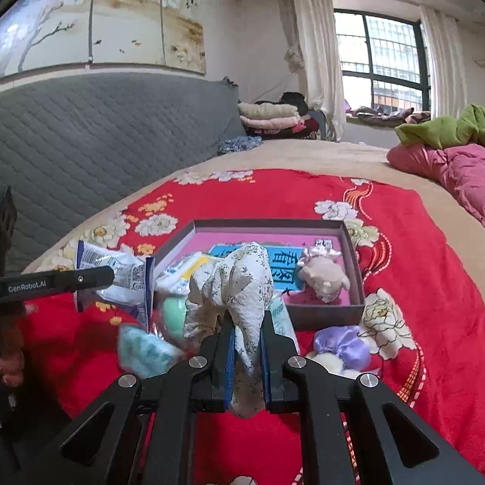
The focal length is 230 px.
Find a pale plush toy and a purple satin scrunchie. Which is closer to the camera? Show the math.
Pale plush toy: at (325, 276), depth ≈ 25.3 cm
Purple satin scrunchie: at (339, 340), depth ≈ 19.5 cm
Depths: 19.5 < 25.3
Answer: purple satin scrunchie
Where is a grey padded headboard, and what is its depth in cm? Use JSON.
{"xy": [73, 144], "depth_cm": 53.2}
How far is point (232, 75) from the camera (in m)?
1.92
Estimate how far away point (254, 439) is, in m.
0.15
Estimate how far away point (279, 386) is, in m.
0.07
